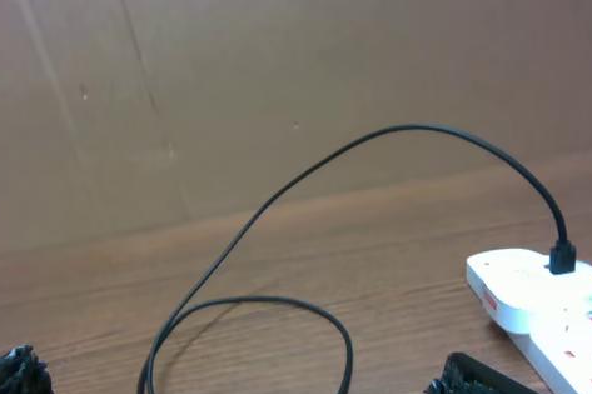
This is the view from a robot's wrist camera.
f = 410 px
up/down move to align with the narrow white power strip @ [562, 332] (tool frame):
10.8 cm down
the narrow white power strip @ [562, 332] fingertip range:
27.9 cm
